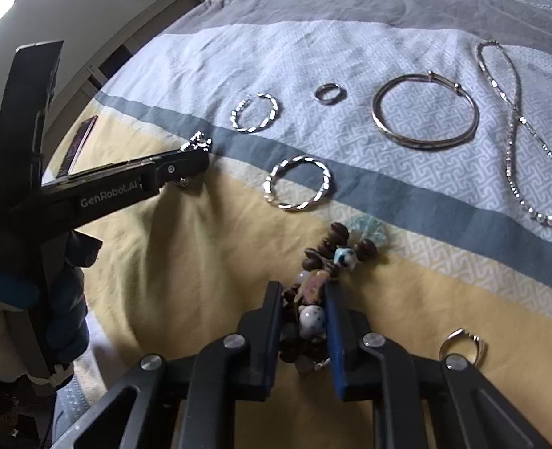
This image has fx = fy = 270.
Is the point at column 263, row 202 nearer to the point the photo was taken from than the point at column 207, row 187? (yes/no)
yes
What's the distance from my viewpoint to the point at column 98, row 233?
roughly 0.232 meters
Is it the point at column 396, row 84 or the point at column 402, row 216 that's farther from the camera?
the point at column 396, row 84
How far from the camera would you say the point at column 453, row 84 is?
roughly 0.136 meters
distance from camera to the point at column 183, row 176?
roughly 0.181 meters
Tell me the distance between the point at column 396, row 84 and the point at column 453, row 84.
roughly 0.041 meters
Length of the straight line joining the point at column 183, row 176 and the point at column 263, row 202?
roughly 0.064 meters
